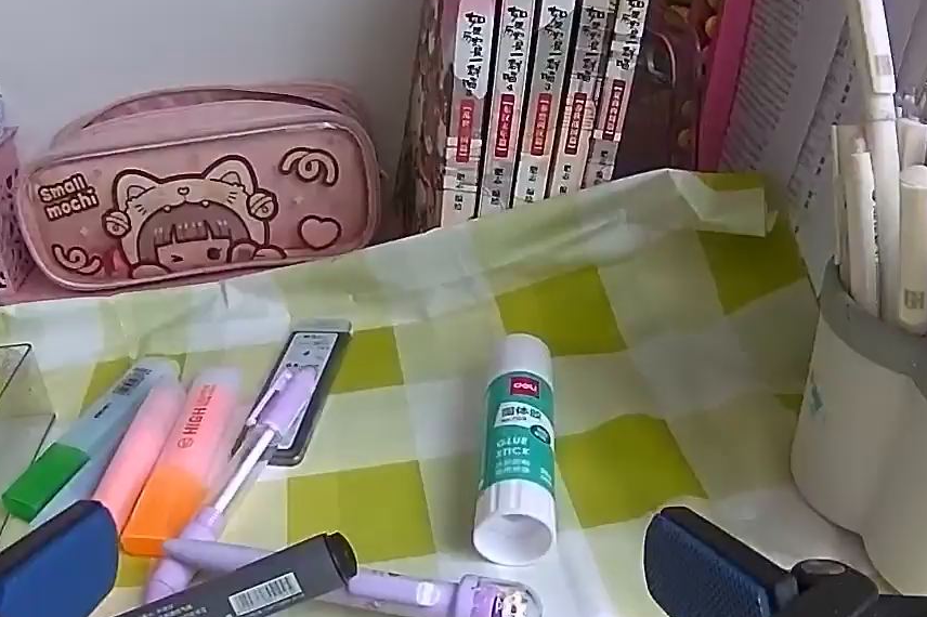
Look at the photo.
Can you estimate how wide the glue stick at (516, 508) actually is? Answer in a sentence.
The span of the glue stick at (516, 508) from edge to edge is 26 mm.
Can you see whether the purple pen at (485, 611) or the orange highlighter at (179, 483) is farther from the camera? Answer in a sentence.
From the camera's viewpoint, the farther of the purple pen at (485, 611) and the orange highlighter at (179, 483) is the orange highlighter.
